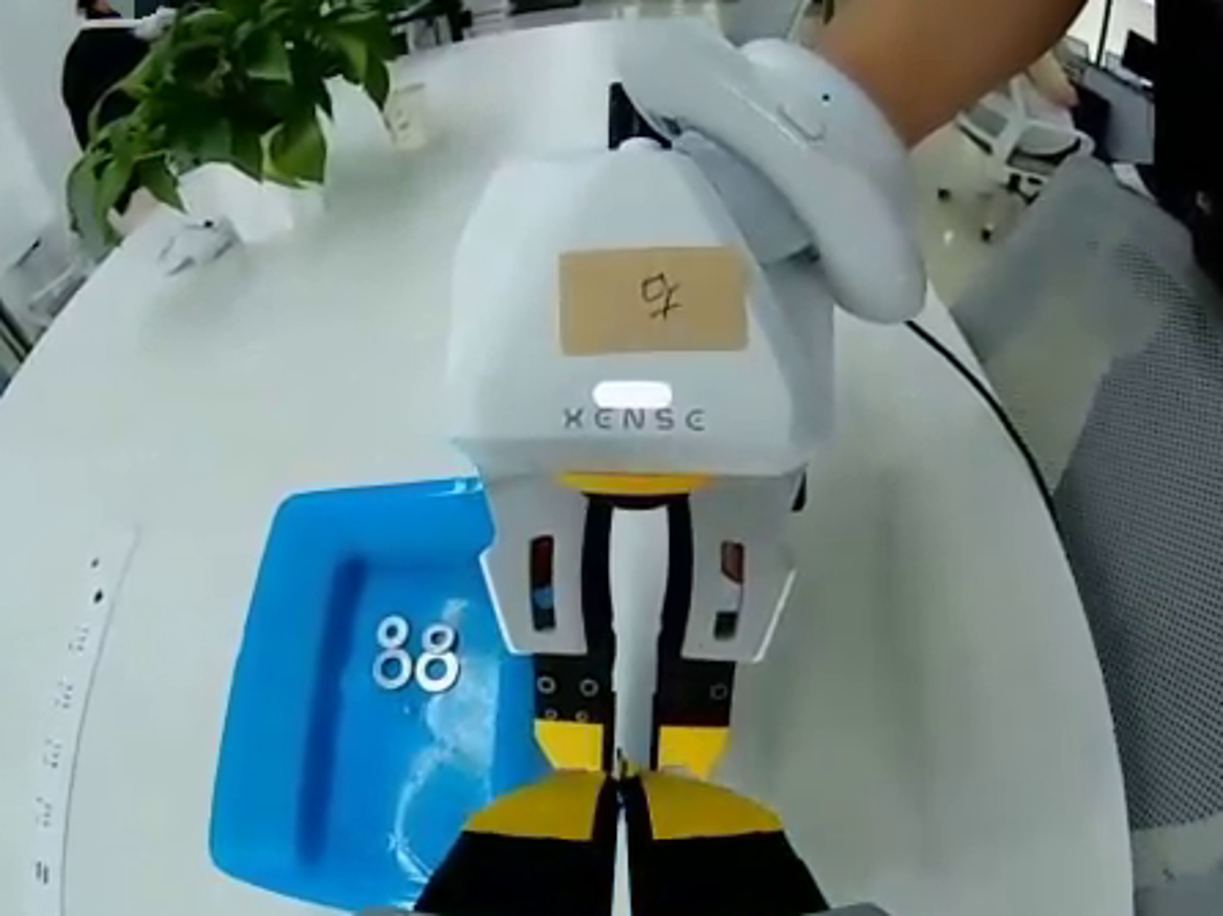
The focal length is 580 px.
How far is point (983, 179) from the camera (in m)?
1.813
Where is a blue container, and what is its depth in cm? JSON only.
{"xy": [352, 782], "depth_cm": 21.0}
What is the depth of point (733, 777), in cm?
20.6
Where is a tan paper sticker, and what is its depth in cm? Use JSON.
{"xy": [626, 303], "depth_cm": 7.6}
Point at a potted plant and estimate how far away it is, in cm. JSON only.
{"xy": [231, 97], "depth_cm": 33.5}
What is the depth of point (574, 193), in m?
0.079
